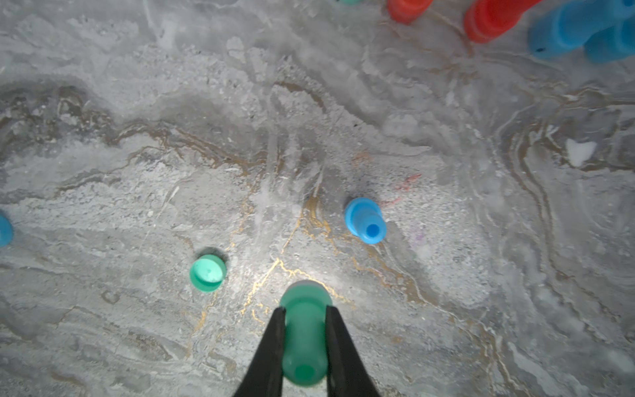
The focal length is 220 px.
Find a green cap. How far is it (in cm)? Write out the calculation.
Location: (207, 273)
Endpoints: (197, 289), (218, 256)
Size in pixels = √((218 - 197)² + (289 - 256)²) = 39 px
Actual size ≈ 3.0 cm
Depth = focal length × actual size / size in pixels = 220 × 3.0 / 39 = 16.9 cm
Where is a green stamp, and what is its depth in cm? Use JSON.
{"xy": [304, 340], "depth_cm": 7.7}
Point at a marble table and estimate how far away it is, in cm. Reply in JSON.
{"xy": [446, 275], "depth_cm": 17.7}
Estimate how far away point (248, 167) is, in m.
0.164
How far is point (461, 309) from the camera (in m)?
0.182
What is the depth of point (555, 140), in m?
0.159
